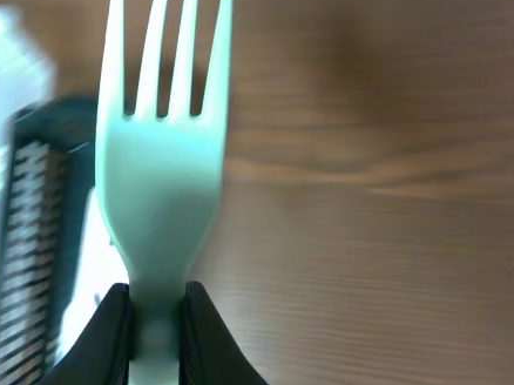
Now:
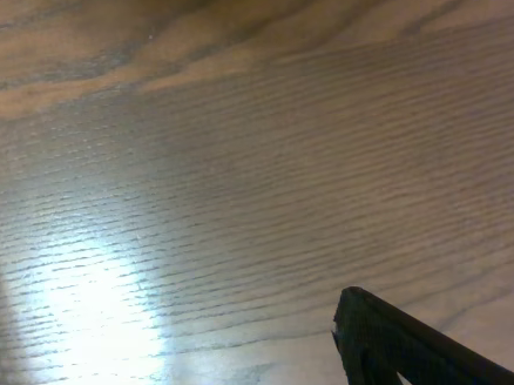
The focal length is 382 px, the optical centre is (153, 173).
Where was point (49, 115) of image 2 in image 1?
[298, 188]
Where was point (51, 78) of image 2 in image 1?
[307, 165]
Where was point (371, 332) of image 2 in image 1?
on the gripper
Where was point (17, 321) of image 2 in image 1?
hidden
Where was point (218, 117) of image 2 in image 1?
[420, 224]
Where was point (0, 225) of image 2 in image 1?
[237, 251]
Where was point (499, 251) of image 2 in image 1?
out of view
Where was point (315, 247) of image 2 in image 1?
[481, 346]
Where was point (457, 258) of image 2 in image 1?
out of view
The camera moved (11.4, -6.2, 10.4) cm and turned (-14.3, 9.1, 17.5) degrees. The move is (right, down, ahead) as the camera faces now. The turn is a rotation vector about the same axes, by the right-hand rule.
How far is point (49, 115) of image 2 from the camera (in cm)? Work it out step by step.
Same point in image 1: (298, 188)
Lens distortion: small
Corrected for the turn = (298, 188) rotated by (14.3, -9.1, -17.5) degrees = (220, 59)
Shift in x = 220 - 49 = 171 px
Pixels from centre = 220 - 153 = 67 px
Depth = (focal length * move right - pixels from centre * move ahead) / shift = (382 * 11.4 - 67 * 10.4) / 171 = (4354.8 - 696.8) / 171 = 3658 / 171 = 21.4 cm
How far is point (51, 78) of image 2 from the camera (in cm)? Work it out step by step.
Same point in image 1: (307, 165)
Lens distortion: small
Corrected for the turn = (307, 165) rotated by (14.3, -9.1, -17.5) degrees = (223, 33)
Shift in x = 223 - 51 = 172 px
Pixels from centre = 223 - 153 = 70 px
Depth = (focal length * move right - pixels from centre * move ahead) / shift = (382 * 11.4 - 70 * 10.4) / 172 = (4354.8 - 728) / 172 = 3626.8 / 172 = 21.1 cm
